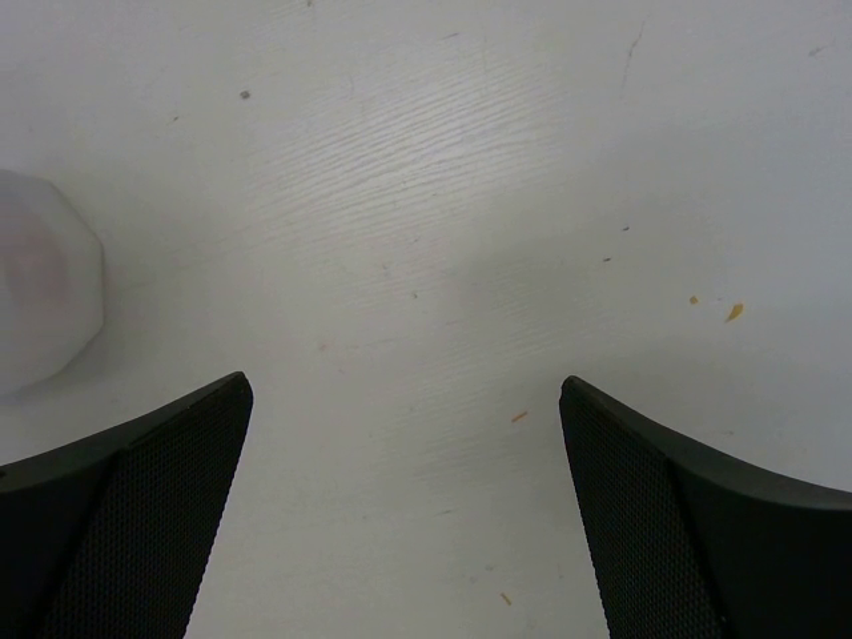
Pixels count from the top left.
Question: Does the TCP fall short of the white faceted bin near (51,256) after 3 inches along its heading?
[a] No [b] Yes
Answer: [b] Yes

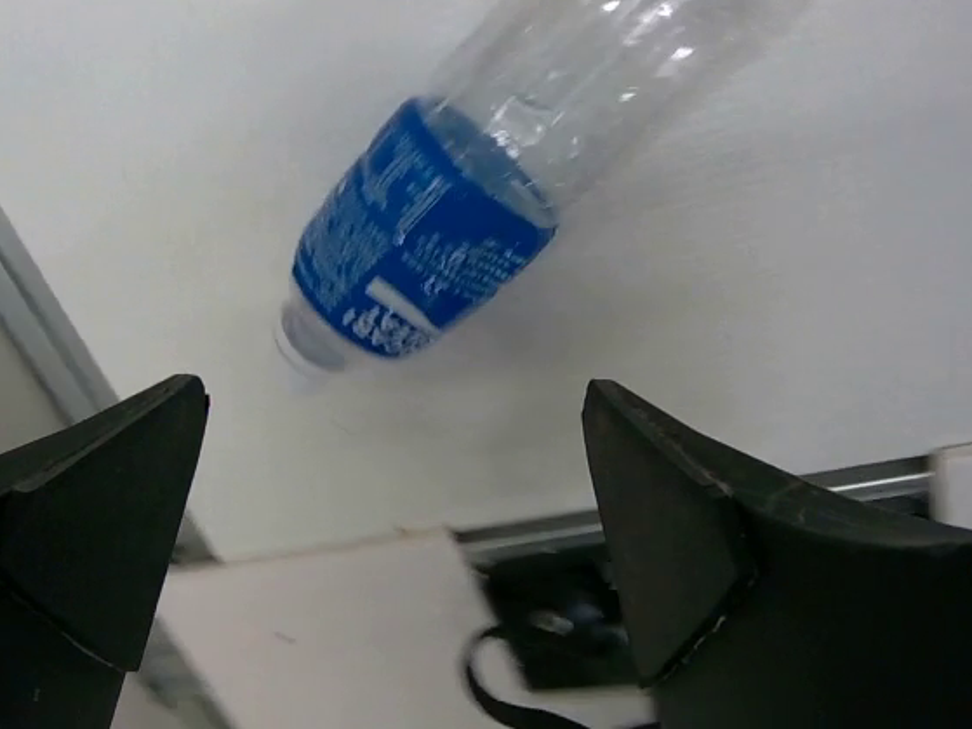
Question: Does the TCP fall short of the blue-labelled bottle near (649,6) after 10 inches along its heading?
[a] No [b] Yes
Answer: [a] No

